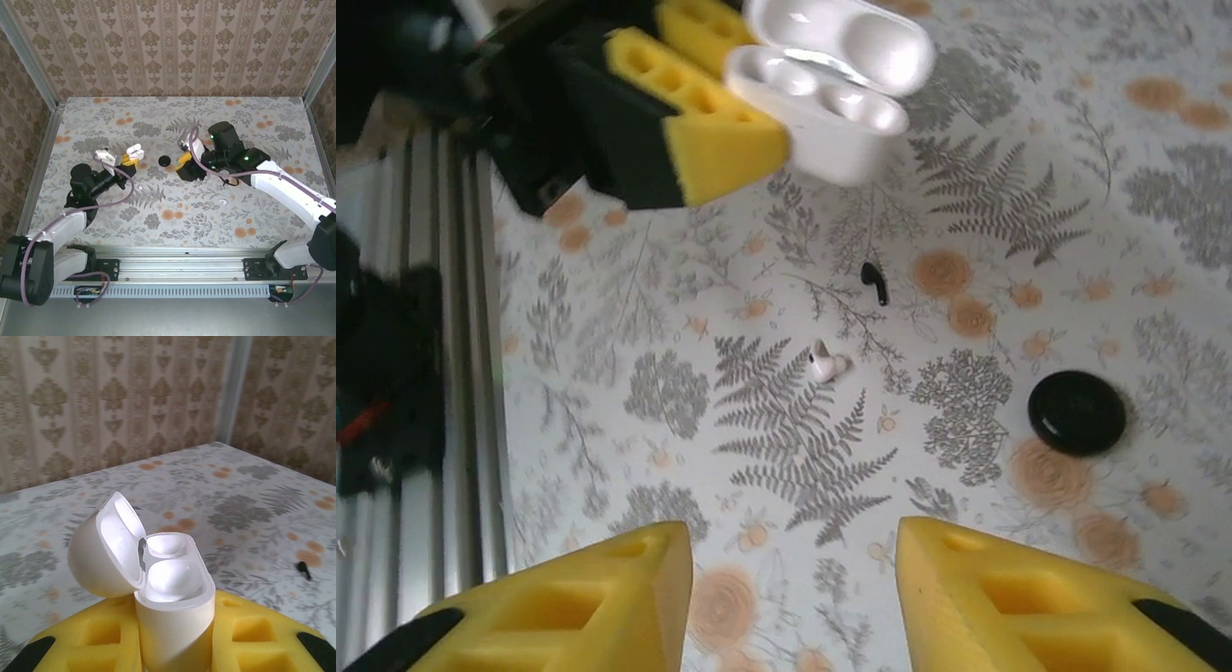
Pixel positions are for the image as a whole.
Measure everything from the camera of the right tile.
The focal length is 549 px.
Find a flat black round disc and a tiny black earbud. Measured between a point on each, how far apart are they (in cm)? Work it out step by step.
Flat black round disc: pixel (1077, 412), depth ≈ 29.2 cm
Tiny black earbud: pixel (876, 284), depth ≈ 37.7 cm
Gap across the image ≈ 12.1 cm
Depth gap = 37.7 − 29.2 = 8.5 cm
Total distance = √(gap across the image² + depth gap²) = √(12.1² + 8.5²) = 14.8 cm
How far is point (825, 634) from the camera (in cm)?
27.8
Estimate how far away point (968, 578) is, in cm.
6.9
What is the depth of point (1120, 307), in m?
0.340
